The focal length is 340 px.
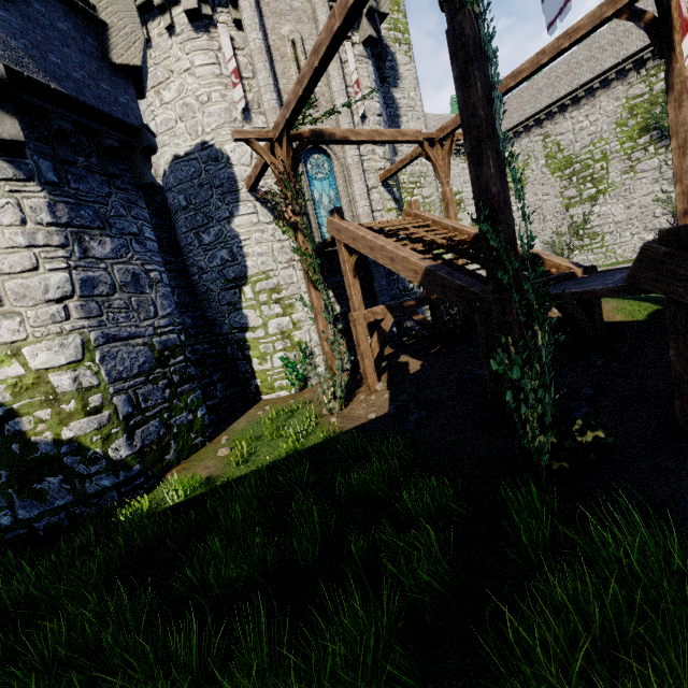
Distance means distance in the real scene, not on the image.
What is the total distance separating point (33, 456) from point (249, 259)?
8292 mm

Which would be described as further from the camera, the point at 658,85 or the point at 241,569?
the point at 658,85

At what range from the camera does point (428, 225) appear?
11.1m

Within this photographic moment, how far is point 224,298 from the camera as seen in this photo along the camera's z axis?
515 inches

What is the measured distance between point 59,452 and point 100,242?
4.51 m

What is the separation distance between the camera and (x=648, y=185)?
2422 centimetres

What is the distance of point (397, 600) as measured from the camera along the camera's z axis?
3.42m

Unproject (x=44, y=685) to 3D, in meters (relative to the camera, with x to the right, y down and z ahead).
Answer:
(-2.90, 3.30, 3.33)

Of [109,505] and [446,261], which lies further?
[446,261]

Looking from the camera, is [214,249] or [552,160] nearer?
[214,249]

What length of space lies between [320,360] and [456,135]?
946cm

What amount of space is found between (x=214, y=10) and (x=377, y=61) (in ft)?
25.0

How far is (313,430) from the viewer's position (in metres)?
8.93

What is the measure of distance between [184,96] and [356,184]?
670cm

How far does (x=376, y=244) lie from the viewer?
8.78 meters

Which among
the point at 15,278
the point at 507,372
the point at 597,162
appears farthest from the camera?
the point at 597,162

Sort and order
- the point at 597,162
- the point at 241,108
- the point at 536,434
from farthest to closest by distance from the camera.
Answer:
1. the point at 597,162
2. the point at 241,108
3. the point at 536,434

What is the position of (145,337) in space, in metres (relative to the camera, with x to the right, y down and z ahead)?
(-4.84, -0.17, 8.40)

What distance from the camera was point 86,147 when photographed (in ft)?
25.6

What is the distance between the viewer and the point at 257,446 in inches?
343

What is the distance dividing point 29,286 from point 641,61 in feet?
116

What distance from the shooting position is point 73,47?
7.38 metres

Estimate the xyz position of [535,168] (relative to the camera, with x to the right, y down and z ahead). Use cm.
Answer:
(1697, -1554, 3042)
